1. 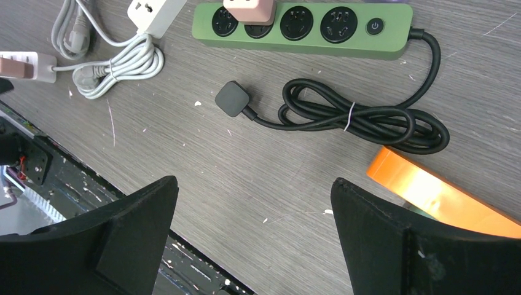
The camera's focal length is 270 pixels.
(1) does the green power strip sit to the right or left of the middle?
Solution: right
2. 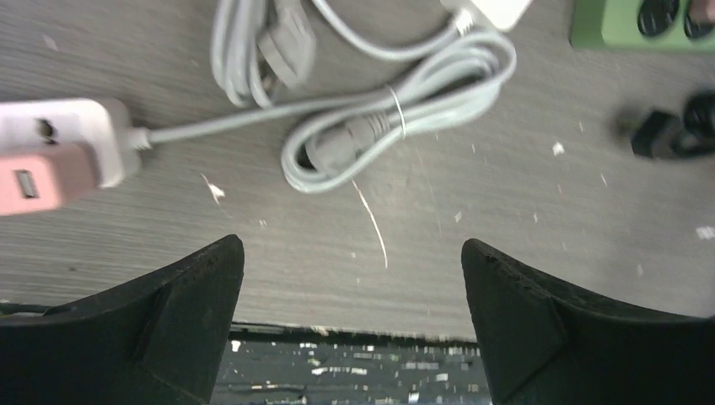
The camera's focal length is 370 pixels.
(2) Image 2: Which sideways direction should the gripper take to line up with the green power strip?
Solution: right
